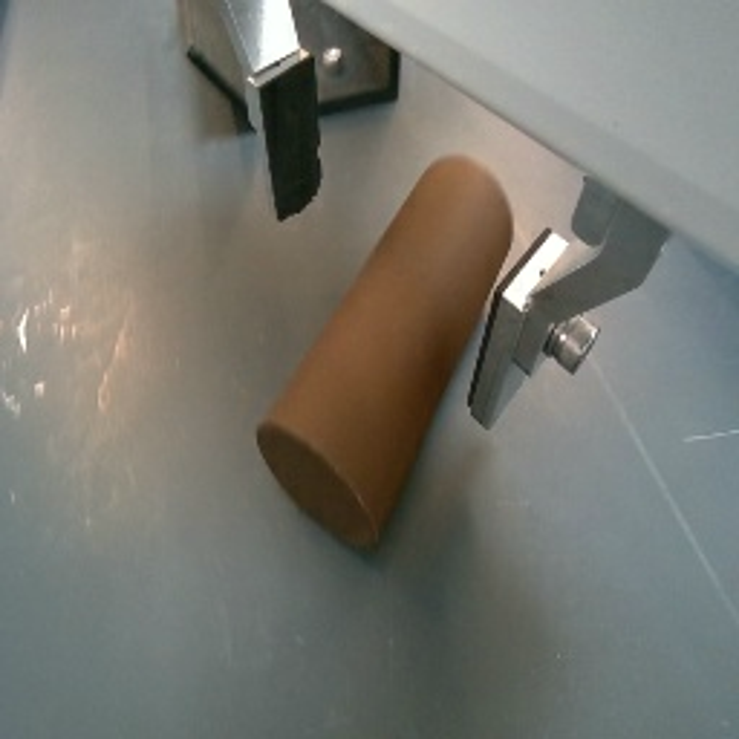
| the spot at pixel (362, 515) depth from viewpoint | 12 cm |
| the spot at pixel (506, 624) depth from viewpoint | 13 cm |
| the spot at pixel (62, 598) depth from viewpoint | 13 cm |
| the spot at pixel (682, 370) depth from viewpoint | 17 cm |
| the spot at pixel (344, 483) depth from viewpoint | 11 cm |
